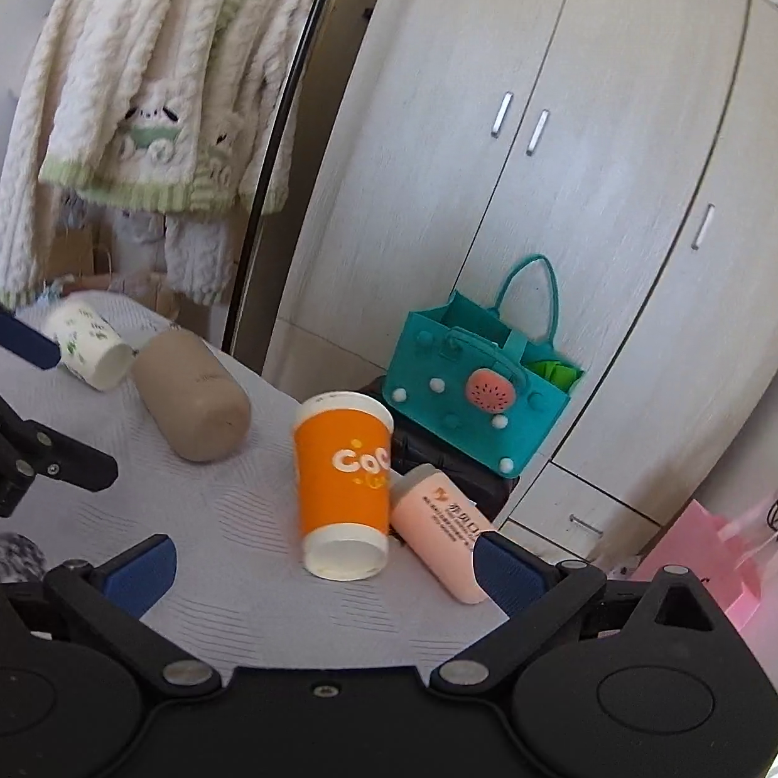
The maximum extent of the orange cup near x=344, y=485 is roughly 15.4 centimeters.
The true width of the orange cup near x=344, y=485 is 7.3 centimeters.
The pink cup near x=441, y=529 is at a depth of 35.0 centimeters.
